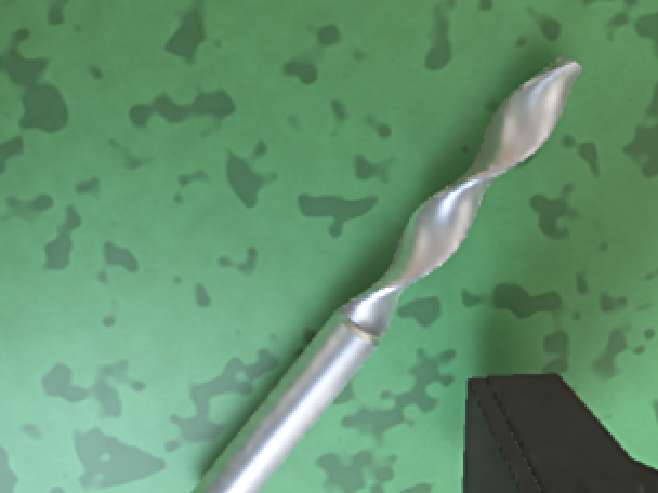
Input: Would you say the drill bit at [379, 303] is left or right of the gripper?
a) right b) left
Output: a) right
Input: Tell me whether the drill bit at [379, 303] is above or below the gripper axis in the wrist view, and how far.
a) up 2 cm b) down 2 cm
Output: a) up 2 cm
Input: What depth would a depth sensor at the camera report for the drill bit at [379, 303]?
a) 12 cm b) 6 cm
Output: a) 12 cm
